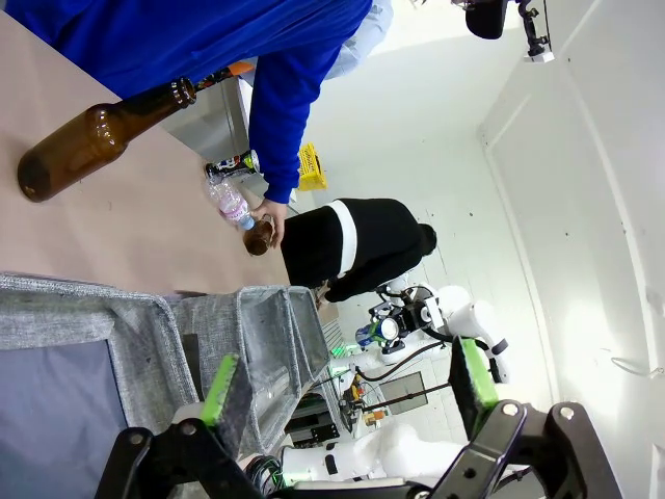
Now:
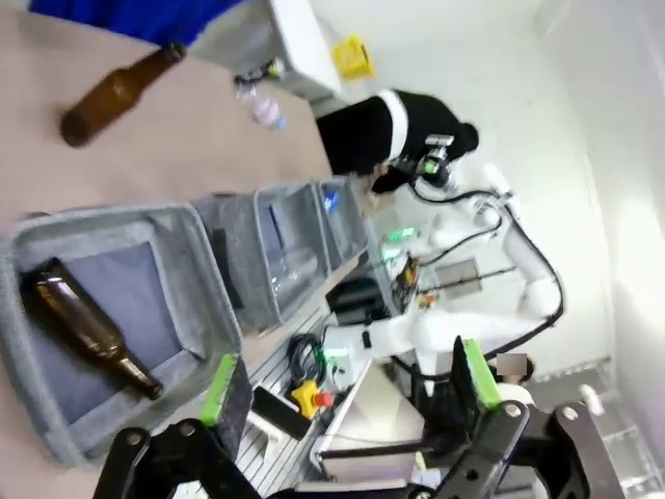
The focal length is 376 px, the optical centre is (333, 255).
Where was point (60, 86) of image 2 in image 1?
[27, 122]
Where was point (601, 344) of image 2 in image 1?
hidden
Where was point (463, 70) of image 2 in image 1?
[409, 184]
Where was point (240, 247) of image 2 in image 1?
[217, 358]
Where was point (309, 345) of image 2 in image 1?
[267, 469]
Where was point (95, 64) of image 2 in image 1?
[68, 110]
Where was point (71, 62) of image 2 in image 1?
[44, 98]
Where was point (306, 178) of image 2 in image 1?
[267, 285]
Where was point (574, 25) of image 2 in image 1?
[520, 135]
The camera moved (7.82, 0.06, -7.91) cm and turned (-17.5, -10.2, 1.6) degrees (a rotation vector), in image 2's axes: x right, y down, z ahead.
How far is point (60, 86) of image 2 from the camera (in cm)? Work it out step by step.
Match in image 1: (27, 122)
Lens distortion: too large to triangulate
Estimated depth ≈ 35.7 cm
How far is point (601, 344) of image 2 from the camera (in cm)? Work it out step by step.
Match in image 1: hidden, so can't triangulate
Estimated depth ≈ 335.2 cm
